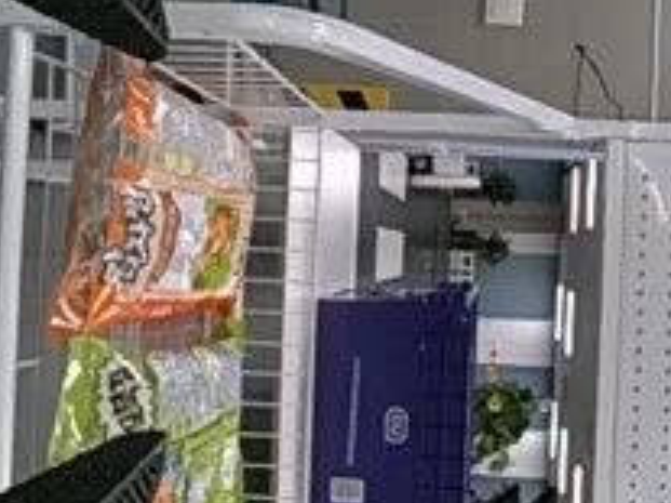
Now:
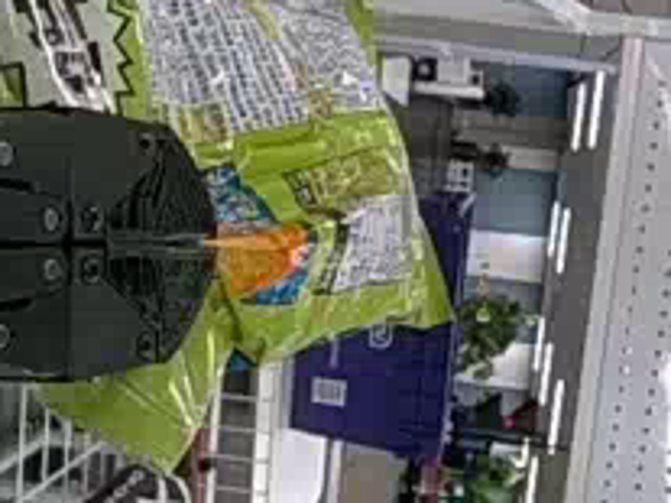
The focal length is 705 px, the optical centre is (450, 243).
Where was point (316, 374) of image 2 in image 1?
[333, 473]
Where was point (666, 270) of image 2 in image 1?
[666, 350]
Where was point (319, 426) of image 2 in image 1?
out of view
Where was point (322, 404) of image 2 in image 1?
out of view
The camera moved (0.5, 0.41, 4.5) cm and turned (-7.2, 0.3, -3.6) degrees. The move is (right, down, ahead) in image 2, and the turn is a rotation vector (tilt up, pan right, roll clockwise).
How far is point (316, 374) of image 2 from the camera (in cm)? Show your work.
Same point in image 1: (333, 473)
Lens distortion: small
Without the rotation = (333, 473) rotated by (7.2, -0.3, 3.6) degrees = (322, 371)
Parallax in x = 322 - 316 = 6 px, too small to triangulate
Depth by eye: about 146.5 cm
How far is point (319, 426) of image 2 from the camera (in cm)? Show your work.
Same point in image 1: out of view, so can't triangulate
Depth by eye: about 147.6 cm
